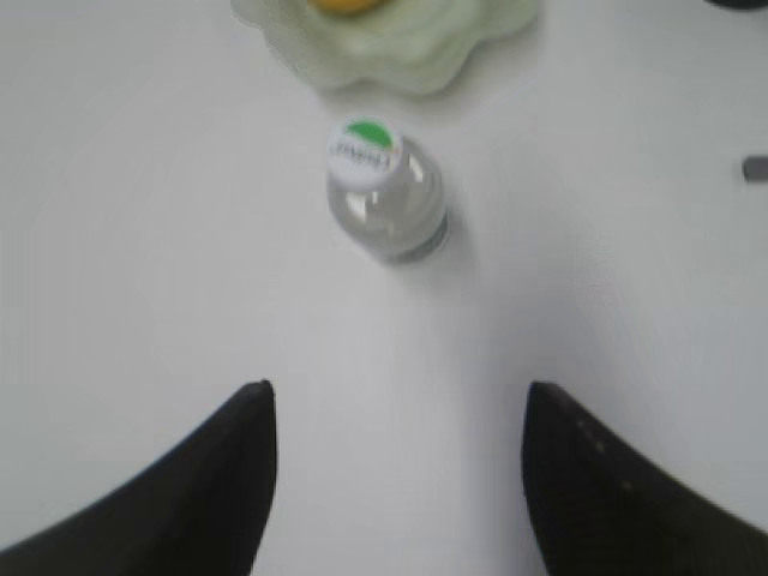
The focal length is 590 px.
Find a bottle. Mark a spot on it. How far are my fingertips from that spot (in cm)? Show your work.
Where the fingertips would meet: pixel (397, 440), depth ≈ 12.0 cm
Bottle: pixel (385, 186), depth ≈ 22.7 cm
Ahead = object depth - fingertip depth = 22.7 - 12.0 = 10.7 cm
Right of the fingertips ≈ -0.2 cm
Down from the fingertips ≈ -6.6 cm
Distance = √(ahead² + right² + down²) = √(10.7² + (-0.2)² + (-6.6)²) = 12.6 cm
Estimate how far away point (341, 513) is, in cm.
38.0
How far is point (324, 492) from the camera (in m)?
0.383
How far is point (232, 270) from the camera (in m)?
0.407
